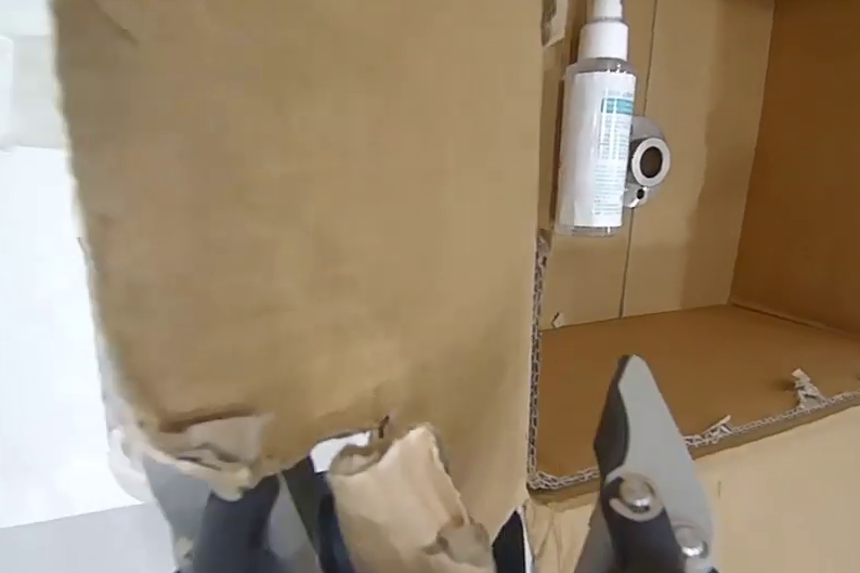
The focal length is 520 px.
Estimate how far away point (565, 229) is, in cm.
32.4
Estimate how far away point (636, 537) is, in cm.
8.5
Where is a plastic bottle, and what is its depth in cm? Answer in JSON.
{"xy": [597, 102], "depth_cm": 28.2}
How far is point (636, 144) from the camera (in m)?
0.318
